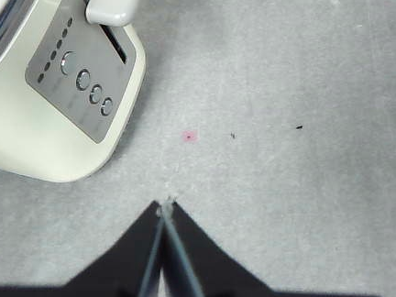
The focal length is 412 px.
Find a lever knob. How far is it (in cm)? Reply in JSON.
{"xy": [112, 3], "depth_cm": 24.2}
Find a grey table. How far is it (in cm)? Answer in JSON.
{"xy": [312, 75], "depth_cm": 34.3}
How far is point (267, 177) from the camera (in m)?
0.321
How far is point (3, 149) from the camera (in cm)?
25.9
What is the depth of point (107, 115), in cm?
30.7
